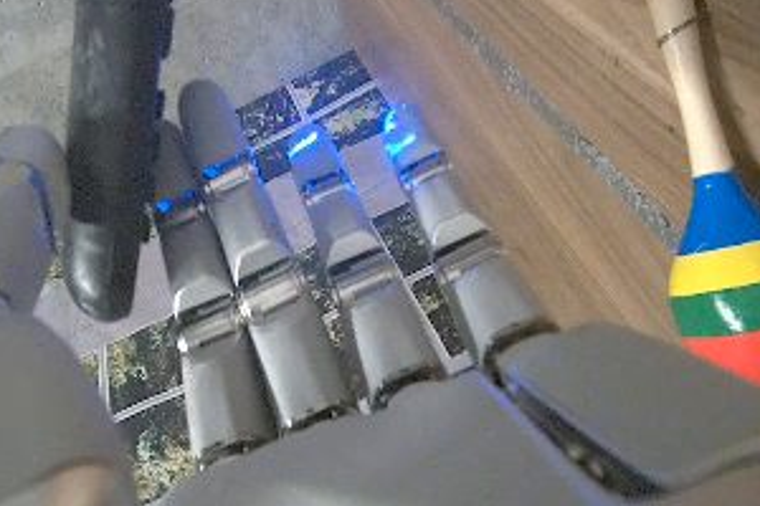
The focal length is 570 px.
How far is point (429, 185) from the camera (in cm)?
14.3
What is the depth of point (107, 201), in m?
0.12
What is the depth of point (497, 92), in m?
0.48
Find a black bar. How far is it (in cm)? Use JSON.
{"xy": [125, 46], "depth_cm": 11.9}
